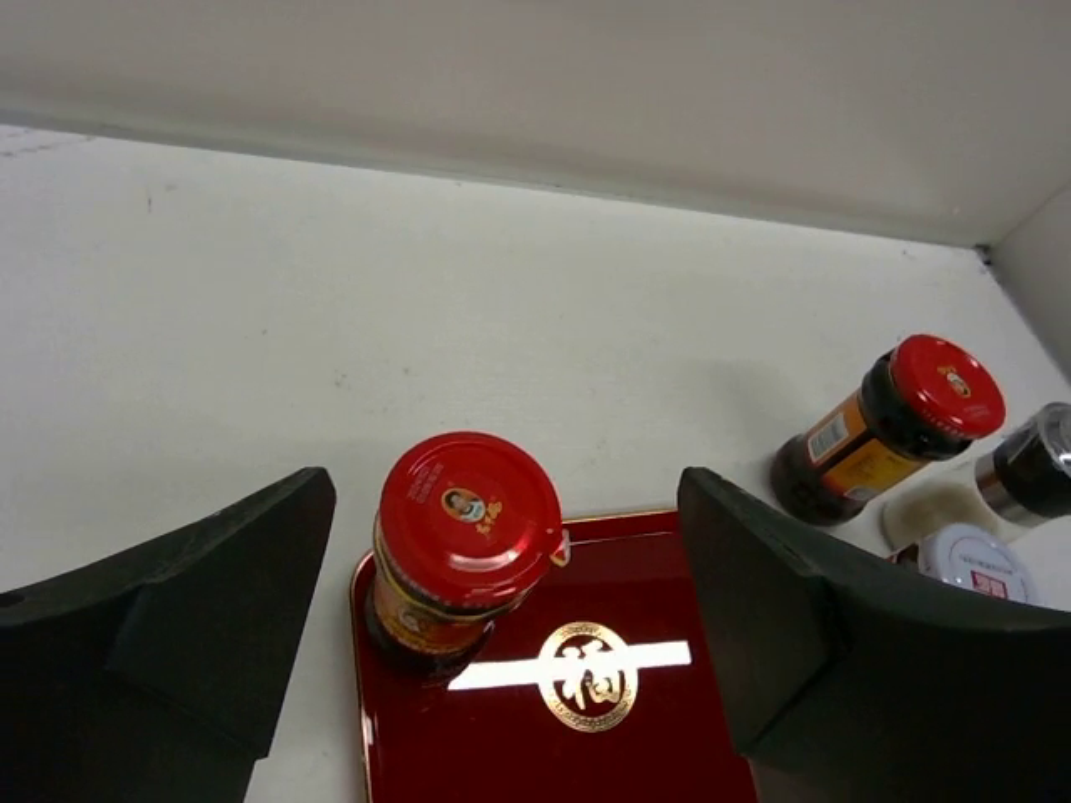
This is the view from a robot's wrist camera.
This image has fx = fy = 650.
true length of the red-capped jar at (927,400) (cm):
14
the red-capped jar at (927,400) width (real) (cm):
6
the tray at (599,720) distance from lens (cm):
33
depth reading for the red-capped jar at (927,400) (cm):
34
